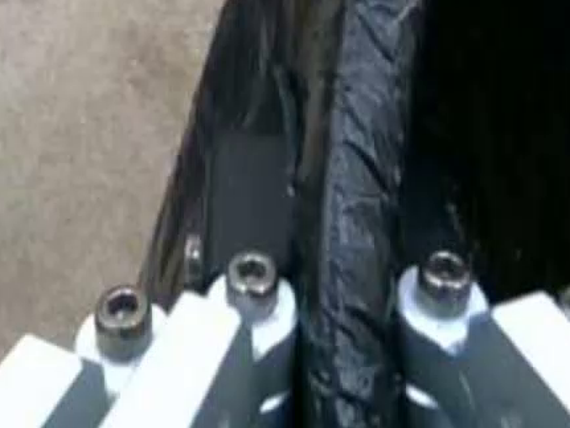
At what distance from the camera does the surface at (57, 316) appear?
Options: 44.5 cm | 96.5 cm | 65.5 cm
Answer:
44.5 cm
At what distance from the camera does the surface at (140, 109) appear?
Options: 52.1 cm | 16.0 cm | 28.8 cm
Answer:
52.1 cm
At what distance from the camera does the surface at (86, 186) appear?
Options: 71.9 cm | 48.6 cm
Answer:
48.6 cm
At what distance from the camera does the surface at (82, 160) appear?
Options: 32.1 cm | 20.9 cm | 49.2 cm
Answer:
49.2 cm
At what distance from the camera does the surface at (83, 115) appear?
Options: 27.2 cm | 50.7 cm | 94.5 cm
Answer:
50.7 cm
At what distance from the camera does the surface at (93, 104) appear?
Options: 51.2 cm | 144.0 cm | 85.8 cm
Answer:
51.2 cm
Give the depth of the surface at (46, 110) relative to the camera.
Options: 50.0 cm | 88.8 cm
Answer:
50.0 cm
